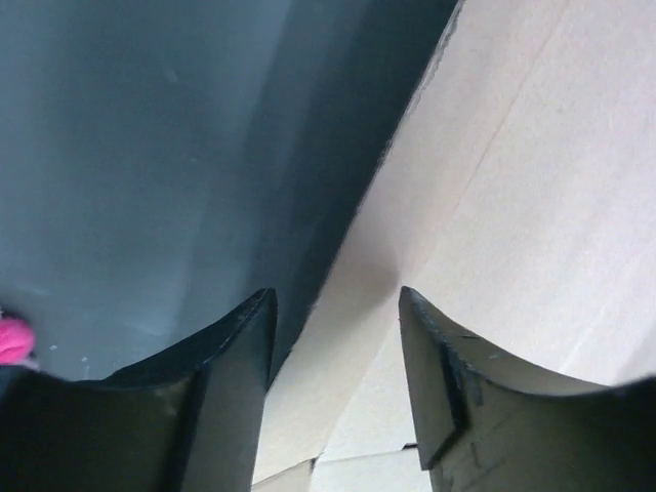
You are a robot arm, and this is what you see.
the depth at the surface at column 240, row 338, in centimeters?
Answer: 9.6 cm
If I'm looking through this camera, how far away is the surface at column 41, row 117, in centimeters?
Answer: 12.2 cm
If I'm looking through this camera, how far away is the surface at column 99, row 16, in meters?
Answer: 0.116 m
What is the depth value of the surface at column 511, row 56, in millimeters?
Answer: 152 mm
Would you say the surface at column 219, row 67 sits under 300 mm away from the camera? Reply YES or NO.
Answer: YES
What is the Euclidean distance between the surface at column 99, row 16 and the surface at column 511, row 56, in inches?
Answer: 5.6 in
